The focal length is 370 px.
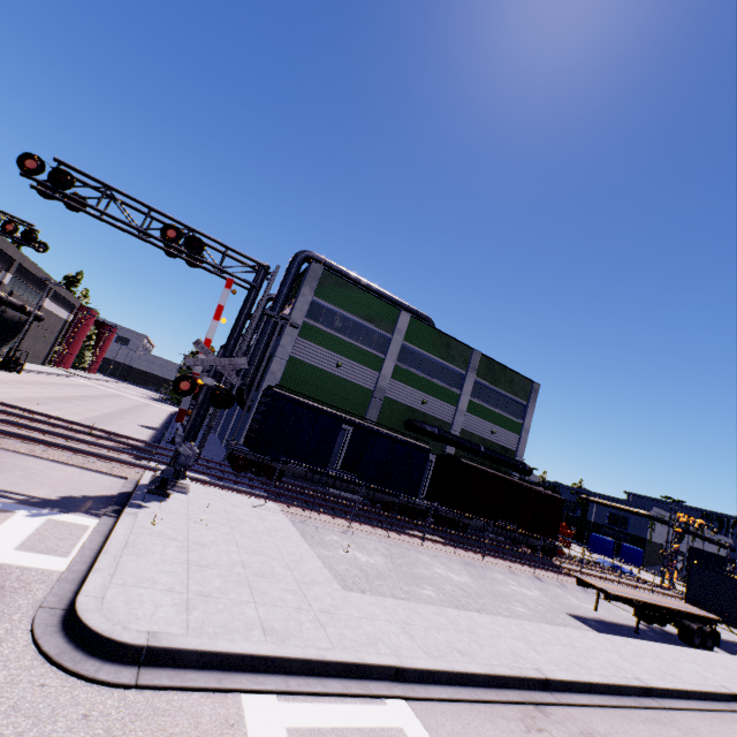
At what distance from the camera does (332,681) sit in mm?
5887

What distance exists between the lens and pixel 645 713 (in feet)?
28.6

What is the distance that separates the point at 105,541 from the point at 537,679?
9796mm

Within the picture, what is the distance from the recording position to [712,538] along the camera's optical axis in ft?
241

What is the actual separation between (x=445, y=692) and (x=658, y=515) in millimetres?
83401

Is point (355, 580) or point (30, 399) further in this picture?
point (30, 399)

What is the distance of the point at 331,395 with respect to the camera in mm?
26984

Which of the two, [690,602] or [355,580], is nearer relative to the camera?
[355,580]

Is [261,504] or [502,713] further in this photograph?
[261,504]

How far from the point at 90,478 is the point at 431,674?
11581 mm

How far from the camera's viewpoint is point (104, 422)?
24.2 m

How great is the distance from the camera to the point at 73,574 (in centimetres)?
637

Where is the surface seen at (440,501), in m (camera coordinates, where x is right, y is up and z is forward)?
(5.05, -9.34, 25.88)

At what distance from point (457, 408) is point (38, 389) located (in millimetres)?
33710

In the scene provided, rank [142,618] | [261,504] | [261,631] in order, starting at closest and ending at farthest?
[142,618] < [261,631] < [261,504]

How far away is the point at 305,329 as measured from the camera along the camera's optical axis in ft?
86.7

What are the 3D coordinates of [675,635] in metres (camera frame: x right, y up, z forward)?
(16.50, -14.33, 19.81)

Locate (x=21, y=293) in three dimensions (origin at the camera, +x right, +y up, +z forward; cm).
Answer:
(-3842, 835, 4078)

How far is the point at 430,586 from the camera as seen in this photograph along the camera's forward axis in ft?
44.4

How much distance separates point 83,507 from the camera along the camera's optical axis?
31.2 feet

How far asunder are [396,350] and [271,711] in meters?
25.4

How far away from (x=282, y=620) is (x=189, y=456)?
275 inches

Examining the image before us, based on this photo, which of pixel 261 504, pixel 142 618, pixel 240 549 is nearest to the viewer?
pixel 142 618
